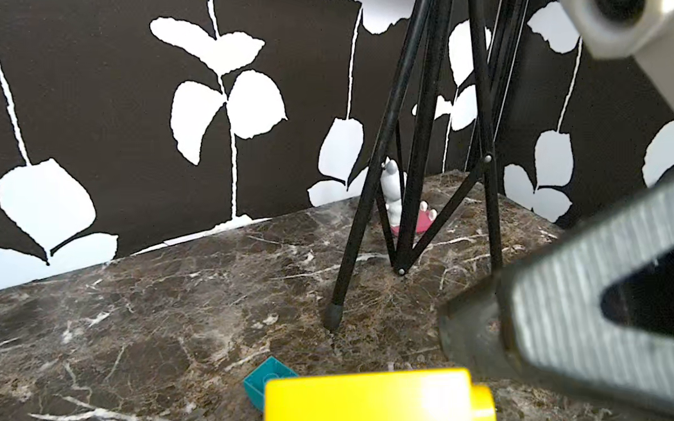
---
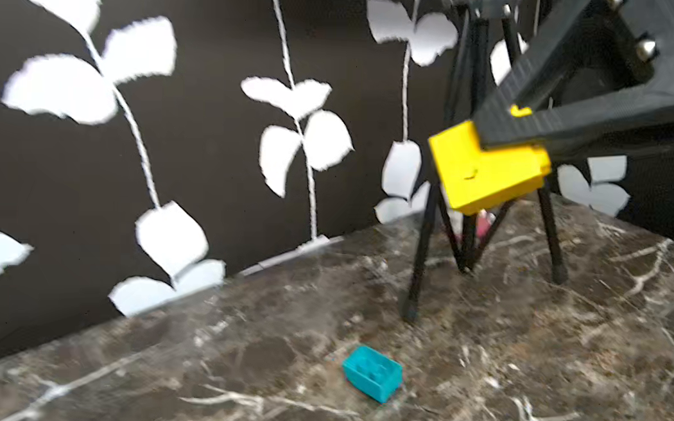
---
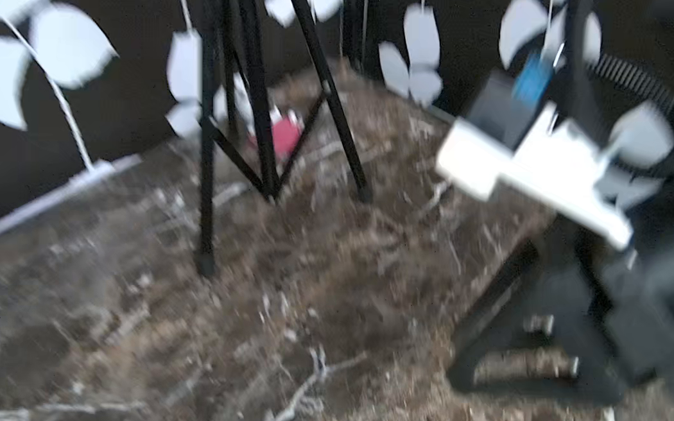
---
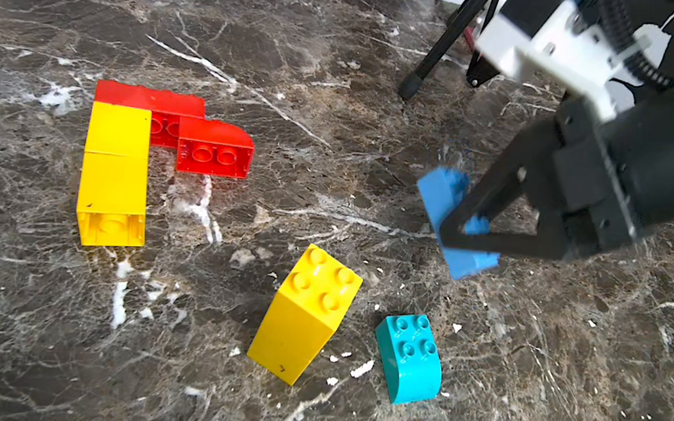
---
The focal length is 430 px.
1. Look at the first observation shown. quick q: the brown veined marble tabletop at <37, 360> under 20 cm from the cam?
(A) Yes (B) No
(B) No
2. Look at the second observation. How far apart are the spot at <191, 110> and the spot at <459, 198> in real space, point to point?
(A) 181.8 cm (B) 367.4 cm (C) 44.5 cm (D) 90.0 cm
(C) 44.5 cm
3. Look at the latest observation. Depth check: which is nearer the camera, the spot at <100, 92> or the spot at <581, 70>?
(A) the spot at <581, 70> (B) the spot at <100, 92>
(A) the spot at <581, 70>
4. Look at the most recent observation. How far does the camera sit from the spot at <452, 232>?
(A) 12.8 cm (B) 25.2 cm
(B) 25.2 cm
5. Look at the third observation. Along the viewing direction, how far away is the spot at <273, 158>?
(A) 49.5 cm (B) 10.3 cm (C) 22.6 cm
(A) 49.5 cm
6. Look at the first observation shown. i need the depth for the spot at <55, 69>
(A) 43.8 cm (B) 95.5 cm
(A) 43.8 cm
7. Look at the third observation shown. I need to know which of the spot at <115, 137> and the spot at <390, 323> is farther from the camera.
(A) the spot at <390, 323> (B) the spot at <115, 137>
(B) the spot at <115, 137>
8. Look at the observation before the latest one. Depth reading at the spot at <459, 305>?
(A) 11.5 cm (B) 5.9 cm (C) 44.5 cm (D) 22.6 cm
(C) 44.5 cm
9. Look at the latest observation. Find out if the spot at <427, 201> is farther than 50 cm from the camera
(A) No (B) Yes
(A) No
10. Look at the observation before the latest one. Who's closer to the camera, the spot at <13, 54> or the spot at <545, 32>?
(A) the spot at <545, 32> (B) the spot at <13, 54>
(B) the spot at <13, 54>
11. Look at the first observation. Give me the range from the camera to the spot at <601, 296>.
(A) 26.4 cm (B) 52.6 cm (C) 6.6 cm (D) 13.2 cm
(C) 6.6 cm
